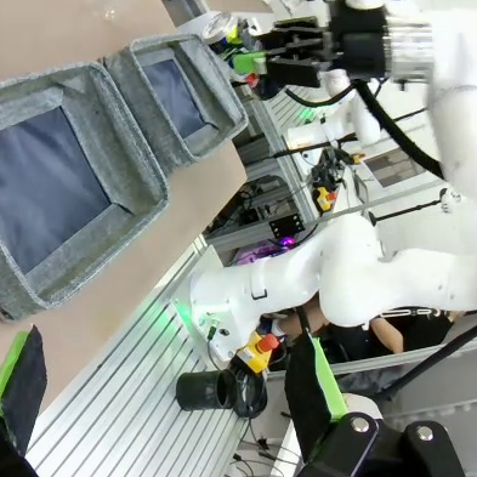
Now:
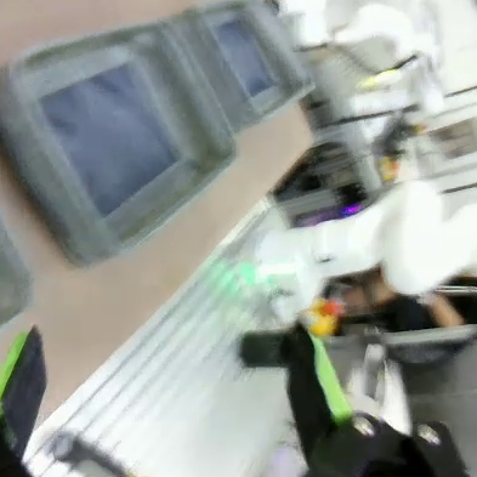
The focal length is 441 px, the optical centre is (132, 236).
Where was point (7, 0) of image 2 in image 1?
out of view
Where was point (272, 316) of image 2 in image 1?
[209, 356]
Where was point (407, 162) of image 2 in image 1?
[344, 190]
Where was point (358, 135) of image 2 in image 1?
[295, 167]
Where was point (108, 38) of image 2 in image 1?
[37, 83]
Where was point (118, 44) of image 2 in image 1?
[47, 88]
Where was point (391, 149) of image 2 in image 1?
[328, 179]
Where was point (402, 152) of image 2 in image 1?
[339, 181]
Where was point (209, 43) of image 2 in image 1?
[140, 83]
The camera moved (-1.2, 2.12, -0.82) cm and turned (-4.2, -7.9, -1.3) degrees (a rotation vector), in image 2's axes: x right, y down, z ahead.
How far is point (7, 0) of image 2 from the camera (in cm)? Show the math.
Match in image 1: out of view, so can't triangulate
Estimated depth ≈ 48.8 cm
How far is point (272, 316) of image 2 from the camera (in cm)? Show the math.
Match in image 1: (209, 356)
Lens distortion: too large to triangulate
Estimated depth ≈ 85.8 cm
